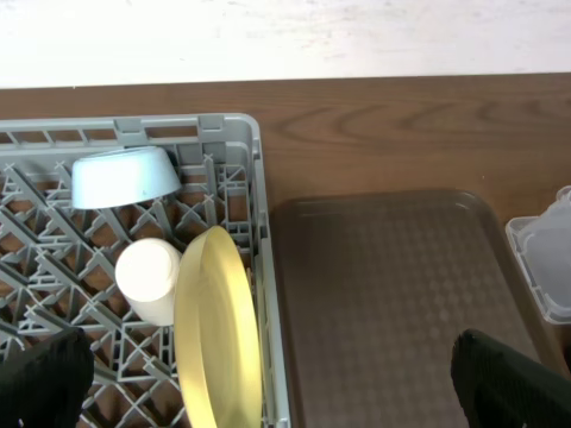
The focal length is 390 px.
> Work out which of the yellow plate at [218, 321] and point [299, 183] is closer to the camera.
the yellow plate at [218, 321]
